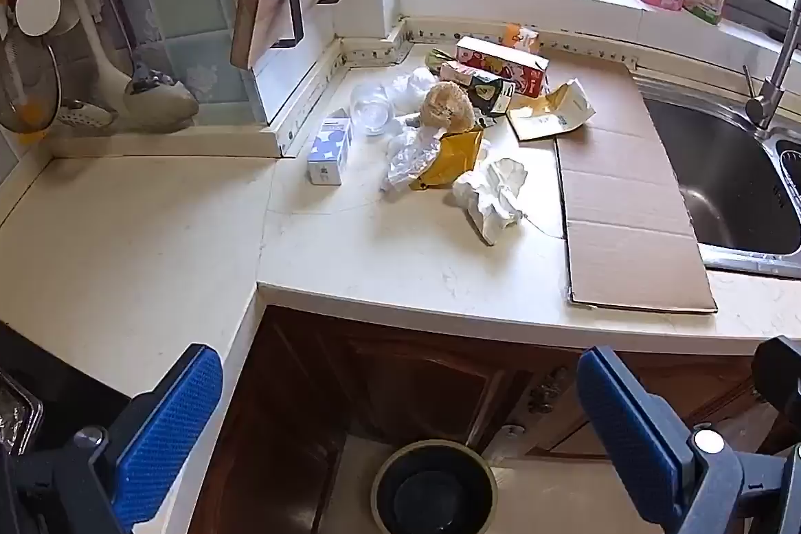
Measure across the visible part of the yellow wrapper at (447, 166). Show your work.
Actual span: about 7.8 cm
Edge pixels: (432, 189), (473, 130)
Span in pixels = sqrt((473 - 432)^2 + (189 - 130)^2) = 72 px
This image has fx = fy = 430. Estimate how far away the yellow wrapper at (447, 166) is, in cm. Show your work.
Distance from the camera = focal length * actual span / span in pixels = 430 * 7.8 / 72 = 46.6 cm
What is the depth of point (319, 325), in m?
0.447
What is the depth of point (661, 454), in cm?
6.2
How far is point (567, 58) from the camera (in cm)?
64.8
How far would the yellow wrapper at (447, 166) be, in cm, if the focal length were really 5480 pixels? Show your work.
Distance from the camera = focal length * actual span / span in pixels = 5480 * 7.8 / 72 = 593.7 cm
